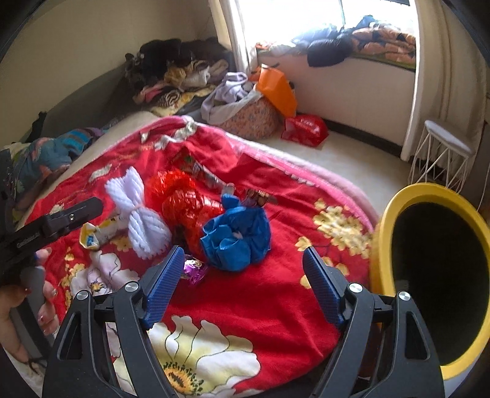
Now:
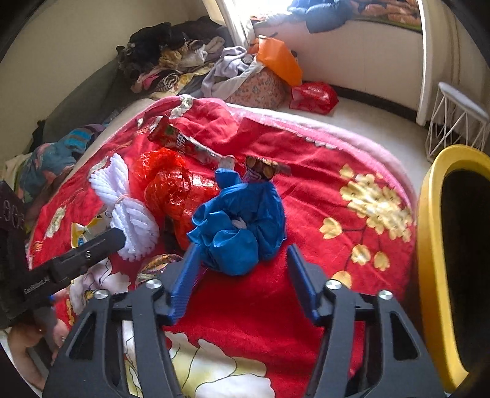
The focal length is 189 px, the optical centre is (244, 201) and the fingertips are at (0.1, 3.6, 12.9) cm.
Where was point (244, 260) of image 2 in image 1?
[241, 261]
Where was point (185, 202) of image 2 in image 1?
[198, 216]
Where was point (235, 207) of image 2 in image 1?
[235, 223]
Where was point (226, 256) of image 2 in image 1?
[228, 257]
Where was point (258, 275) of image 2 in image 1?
[250, 272]
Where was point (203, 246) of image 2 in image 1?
[211, 249]
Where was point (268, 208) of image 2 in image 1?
[259, 226]
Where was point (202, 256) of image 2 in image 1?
[208, 256]
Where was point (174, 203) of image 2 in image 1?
[189, 216]
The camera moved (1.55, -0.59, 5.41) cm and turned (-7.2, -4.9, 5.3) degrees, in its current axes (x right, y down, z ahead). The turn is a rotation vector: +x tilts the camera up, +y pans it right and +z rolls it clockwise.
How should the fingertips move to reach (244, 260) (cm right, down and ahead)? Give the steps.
In image 1: (241, 261)
Lens distortion: small
Without the rotation = (241, 261) rotated by (7.2, 4.9, -5.3) degrees = (261, 235)
Shift in y = 235 - 260 = -25 px
Pixels from centre = 235 - 201 = 34 px
Depth = (focal length * move down - pixels from centre * move ahead) / shift = (189 * (-0.59) - 34 * 5.41) / (-25) = (-111.51 - 183.94) / (-25) = -295.45 / (-25) = 11.8 cm
Right of the camera ~ 0.0 cm
Down from the camera ~ 3.9 cm
Offset = (right, down, depth) - fingertips = (0.0, 3.9, 11.8) - (0.1, 3.6, 12.9) = (-0.1, 0.3, -1.1) cm
Between the fingers? yes
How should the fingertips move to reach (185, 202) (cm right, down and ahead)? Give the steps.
In image 1: (198, 216)
Lens distortion: small
Without the rotation = (198, 216) rotated by (7.2, 4.9, -5.3) degrees = (215, 196)
Shift in x = 215 - 185 = 30 px
Pixels from centre = 215 - 244 = -29 px
Depth = (focal length * move right - pixels from centre * move ahead) / shift = (189 * 1.55 - (-29) * 5.41) / 30 = (292.95 - (-156.89)) / 30 = 449.84 / 30 = 15.0 cm
Right of the camera = (x - centre x) * depth / focal length = (185 - 244) * 15.0 / 189 = -4.7 cm
Down from the camera = (y - centre y) * depth / focal length = (202 - 201) * 15.0 / 189 = 0.1 cm
Offset = (right, down, depth) - fingertips = (-4.7, 0.1, 15.0) - (0.1, 3.6, 12.9) = (-4.8, -3.5, 2.1) cm
Between the fingers? no
